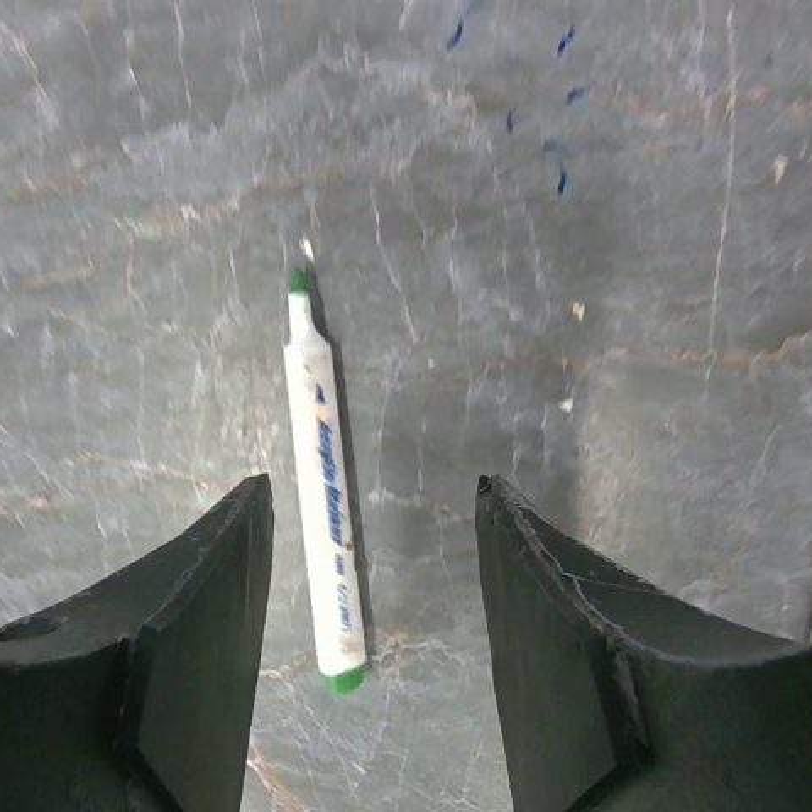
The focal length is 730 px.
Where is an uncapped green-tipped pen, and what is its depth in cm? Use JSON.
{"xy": [323, 491], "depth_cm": 19.2}
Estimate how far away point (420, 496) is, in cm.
19.6
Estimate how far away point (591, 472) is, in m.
0.188
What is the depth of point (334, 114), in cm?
19.2
